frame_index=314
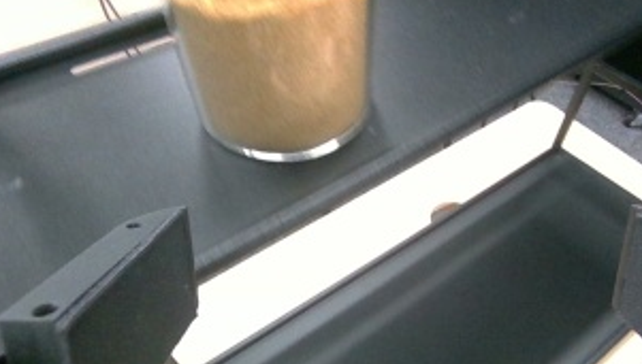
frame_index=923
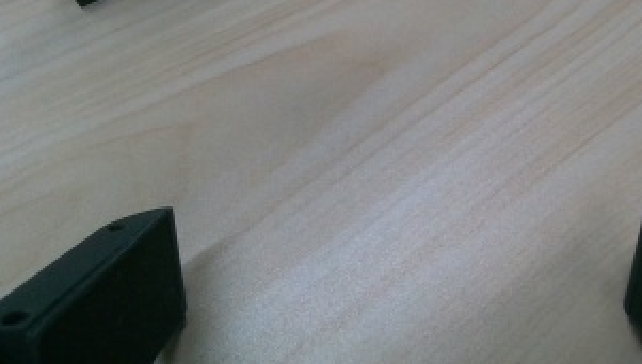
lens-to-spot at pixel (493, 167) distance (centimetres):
15.1
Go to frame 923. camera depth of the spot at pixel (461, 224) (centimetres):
14.1
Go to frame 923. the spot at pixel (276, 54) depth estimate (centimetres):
18.7
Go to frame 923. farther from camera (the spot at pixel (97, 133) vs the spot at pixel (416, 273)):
spot at pixel (97, 133)
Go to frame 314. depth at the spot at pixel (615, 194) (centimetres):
49.0
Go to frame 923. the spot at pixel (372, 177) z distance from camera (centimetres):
15.3
